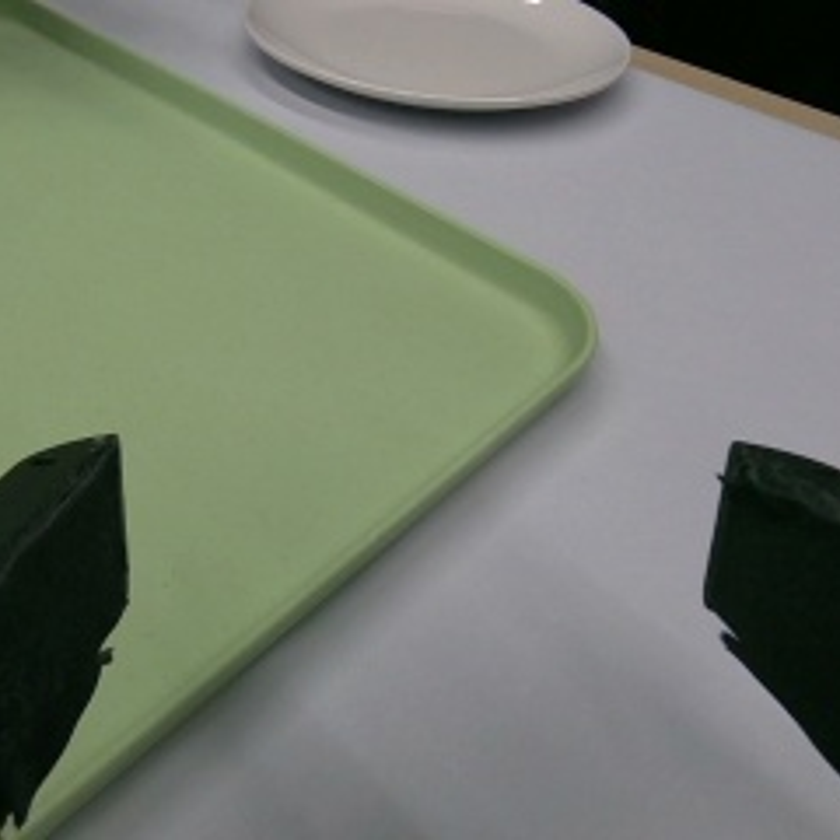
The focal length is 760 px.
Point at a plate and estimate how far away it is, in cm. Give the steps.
Pixel: (432, 54)
Endpoints: (274, 56), (628, 56)
Span in pixels = 628 - 274 = 354 px
True span: about 18.1 cm
Depth = focal length * true span / span in pixels = 760 * 18.1 / 354 = 38.9 cm
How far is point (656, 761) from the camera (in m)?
0.154
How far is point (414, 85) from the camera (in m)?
0.370
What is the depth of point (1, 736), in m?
0.067
